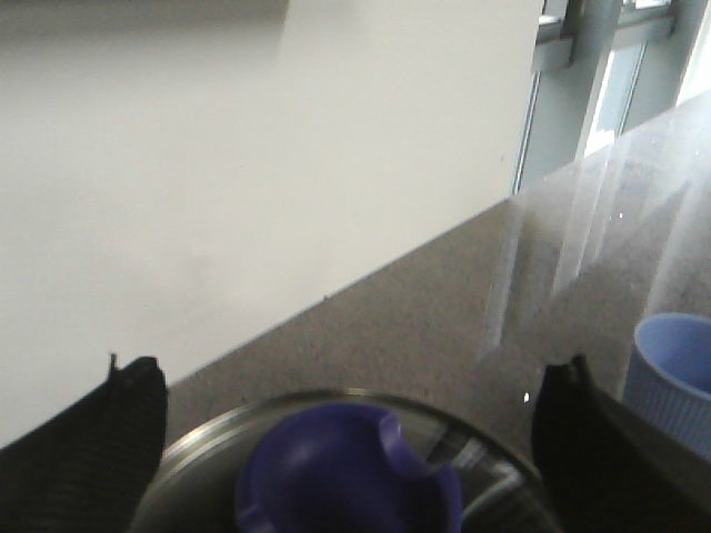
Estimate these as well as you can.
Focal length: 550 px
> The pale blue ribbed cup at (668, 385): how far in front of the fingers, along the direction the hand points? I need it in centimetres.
Approx. 18.7 centimetres
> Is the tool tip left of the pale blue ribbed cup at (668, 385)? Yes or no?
Yes
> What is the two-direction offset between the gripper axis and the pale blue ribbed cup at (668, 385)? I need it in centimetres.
Right 19.4 centimetres, down 12.8 centimetres
